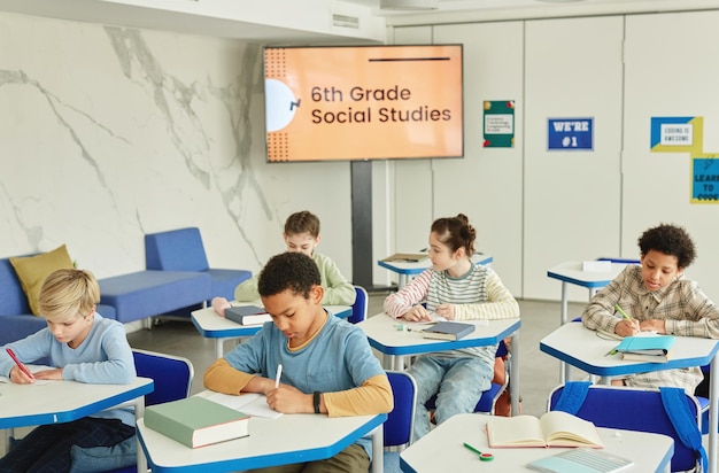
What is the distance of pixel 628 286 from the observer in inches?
167

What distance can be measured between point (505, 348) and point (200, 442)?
238 cm

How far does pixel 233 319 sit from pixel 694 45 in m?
5.27

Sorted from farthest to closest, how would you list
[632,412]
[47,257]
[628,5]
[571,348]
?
[628,5] > [47,257] > [571,348] > [632,412]

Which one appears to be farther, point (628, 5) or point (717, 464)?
point (628, 5)

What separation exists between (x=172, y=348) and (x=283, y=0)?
3.00m

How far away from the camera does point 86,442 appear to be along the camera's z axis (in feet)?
10.4

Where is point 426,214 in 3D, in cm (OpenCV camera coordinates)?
(68, -23, 913)

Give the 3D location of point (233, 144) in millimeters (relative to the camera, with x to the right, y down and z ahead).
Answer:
(-1190, -875, 8578)

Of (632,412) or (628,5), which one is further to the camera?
(628,5)

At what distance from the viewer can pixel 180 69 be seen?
26.0ft

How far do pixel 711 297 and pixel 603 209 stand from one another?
1.22m

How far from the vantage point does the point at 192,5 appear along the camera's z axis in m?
6.49

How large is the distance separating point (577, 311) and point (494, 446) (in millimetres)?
5849

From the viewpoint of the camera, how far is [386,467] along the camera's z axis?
3.14 metres

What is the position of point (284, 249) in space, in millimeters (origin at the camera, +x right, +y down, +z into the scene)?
(-759, 133, 9148)

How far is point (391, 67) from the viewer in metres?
8.47

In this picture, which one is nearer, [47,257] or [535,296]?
[47,257]

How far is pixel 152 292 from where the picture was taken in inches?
266

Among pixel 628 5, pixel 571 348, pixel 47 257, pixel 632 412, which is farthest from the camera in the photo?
pixel 628 5

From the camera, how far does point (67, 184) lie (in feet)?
22.4

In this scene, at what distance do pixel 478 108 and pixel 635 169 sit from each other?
159cm

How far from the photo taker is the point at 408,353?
385 centimetres
